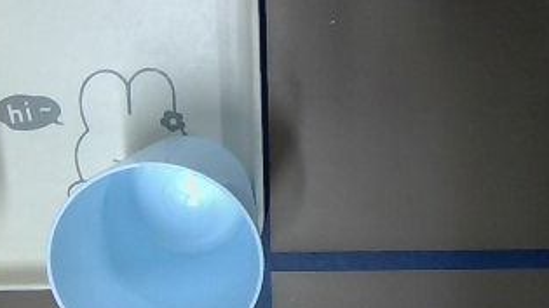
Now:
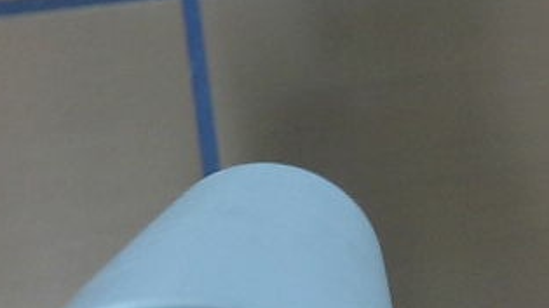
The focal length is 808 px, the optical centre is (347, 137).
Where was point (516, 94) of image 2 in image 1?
out of view
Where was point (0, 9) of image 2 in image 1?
out of view
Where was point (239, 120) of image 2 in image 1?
out of view
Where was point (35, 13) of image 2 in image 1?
out of view
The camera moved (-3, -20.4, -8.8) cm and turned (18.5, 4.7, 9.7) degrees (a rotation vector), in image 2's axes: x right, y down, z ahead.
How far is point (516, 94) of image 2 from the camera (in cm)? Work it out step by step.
Same point in image 1: out of view, so can't triangulate
Depth by eye ~ 48.0 cm
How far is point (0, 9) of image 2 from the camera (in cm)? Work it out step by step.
Same point in image 1: out of view, so can't triangulate
Depth by eye ~ 44.3 cm
